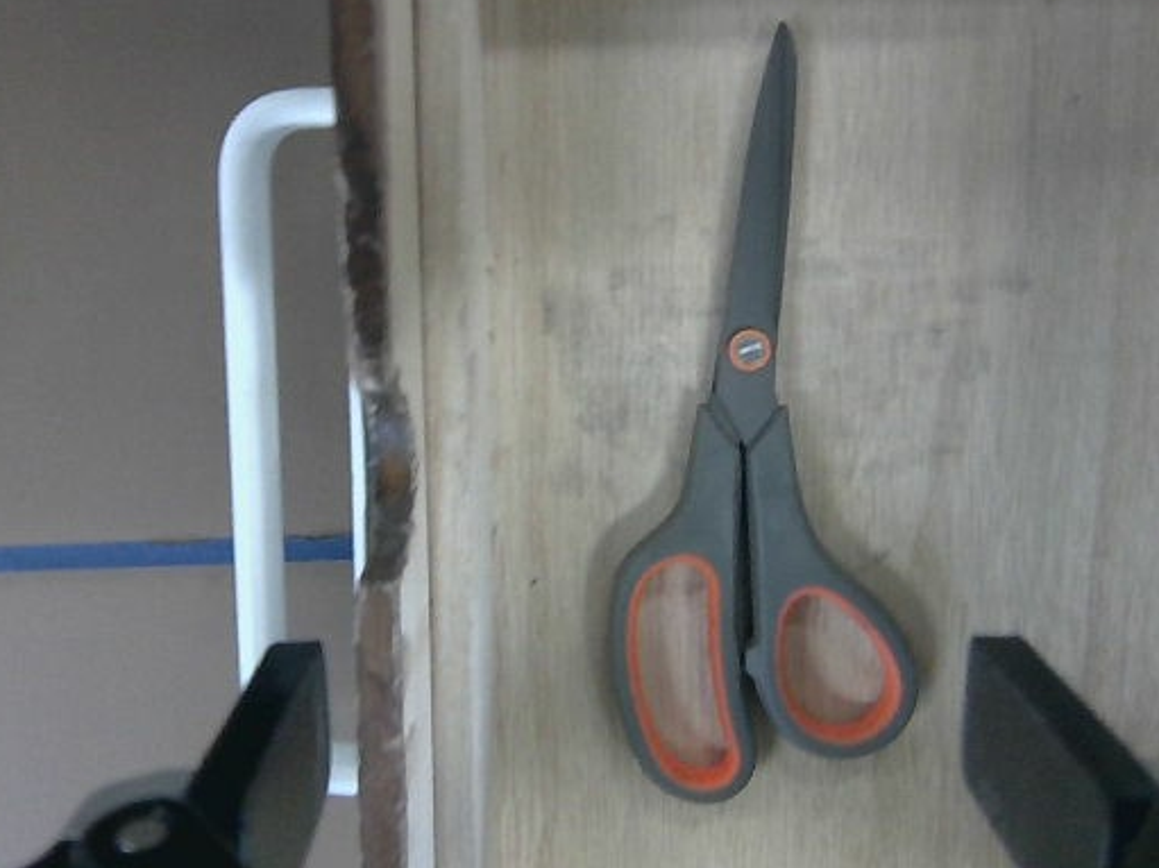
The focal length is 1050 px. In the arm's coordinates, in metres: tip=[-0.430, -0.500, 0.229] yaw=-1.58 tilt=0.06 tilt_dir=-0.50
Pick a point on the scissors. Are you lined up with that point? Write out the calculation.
Scissors: at (729, 599)
Where the gripper would land: (595, 566)
Offset right in the image ≈ 0.033 m
Offset up in the image ≈ -0.007 m
Image right, in the arm's axes = (cos(yaw), sin(yaw)) = (cos(-1.58), sin(-1.58)) = (-0.009, -1.000)
Image up, in the arm's axes = (-sin(yaw), cos(yaw)) = (1.000, -0.009)
Move = offset right × image right + offset up × image up = 0.033 × (-0.009, -1.000) + (-0.007) × (1.000, -0.009) = (-0.007, -0.033) m
Goal = tip + move = (-0.430, -0.500) + (-0.007, -0.033) = (-0.437, -0.533) m
Distance to move = √((-0.007)² + (-0.033)²) = 0.034 m
Lined up (within 0.02 m)? 0.034 ≥ 0.02, so no
